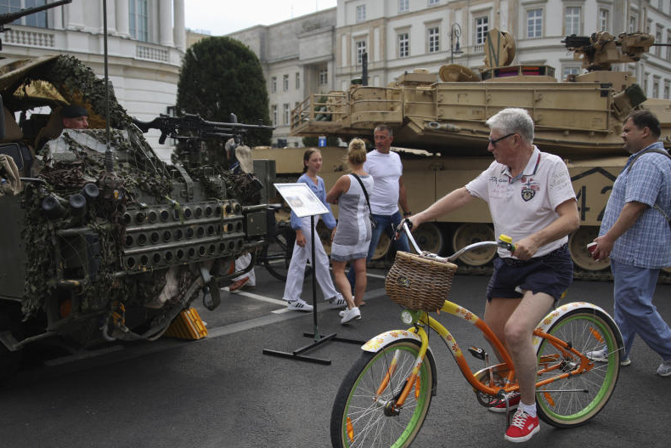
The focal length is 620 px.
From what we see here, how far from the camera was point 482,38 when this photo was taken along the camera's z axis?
4441 cm

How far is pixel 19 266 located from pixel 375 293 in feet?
16.0

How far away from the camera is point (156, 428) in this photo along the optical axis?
3.85m

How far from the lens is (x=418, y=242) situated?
10380 millimetres

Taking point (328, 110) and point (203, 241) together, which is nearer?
point (203, 241)

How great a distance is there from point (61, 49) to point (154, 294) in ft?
65.3

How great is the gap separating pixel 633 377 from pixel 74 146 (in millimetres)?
4525

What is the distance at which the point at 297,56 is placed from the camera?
197 ft

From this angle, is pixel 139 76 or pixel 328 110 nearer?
pixel 328 110

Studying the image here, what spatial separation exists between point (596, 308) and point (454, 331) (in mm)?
2360

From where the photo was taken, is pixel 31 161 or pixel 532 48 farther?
pixel 532 48

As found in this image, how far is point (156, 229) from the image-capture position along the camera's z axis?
4.20m

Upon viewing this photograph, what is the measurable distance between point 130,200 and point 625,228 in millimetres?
3362

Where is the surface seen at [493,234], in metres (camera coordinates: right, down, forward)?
(2.54, 0.17, 10.16)

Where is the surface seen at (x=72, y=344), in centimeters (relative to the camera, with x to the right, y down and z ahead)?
(-219, 100, 511)

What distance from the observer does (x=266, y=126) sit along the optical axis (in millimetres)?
6320

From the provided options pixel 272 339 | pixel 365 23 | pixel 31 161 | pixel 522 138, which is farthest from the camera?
pixel 365 23

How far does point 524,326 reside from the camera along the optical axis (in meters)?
3.26

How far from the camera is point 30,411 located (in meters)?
4.11

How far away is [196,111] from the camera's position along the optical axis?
24.6 metres

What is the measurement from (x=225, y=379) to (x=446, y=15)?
46.3 m

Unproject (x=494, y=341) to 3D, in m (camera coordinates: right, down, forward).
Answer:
(0.90, 0.66, 3.53)

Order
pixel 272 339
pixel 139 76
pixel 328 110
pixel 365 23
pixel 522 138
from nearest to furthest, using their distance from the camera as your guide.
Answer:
pixel 522 138, pixel 272 339, pixel 328 110, pixel 139 76, pixel 365 23
